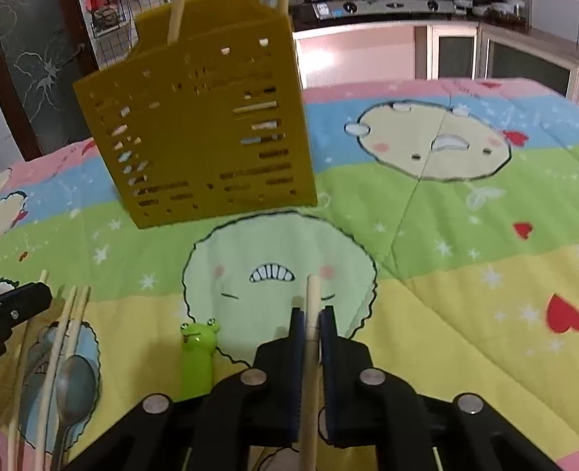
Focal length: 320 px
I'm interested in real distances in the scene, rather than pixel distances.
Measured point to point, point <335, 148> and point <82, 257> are 24.3 centimeters apart.
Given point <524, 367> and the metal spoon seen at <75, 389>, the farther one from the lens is the metal spoon seen at <75, 389>.
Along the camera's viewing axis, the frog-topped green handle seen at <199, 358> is 14.5 centimeters out.
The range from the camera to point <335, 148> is 27.2 centimeters.
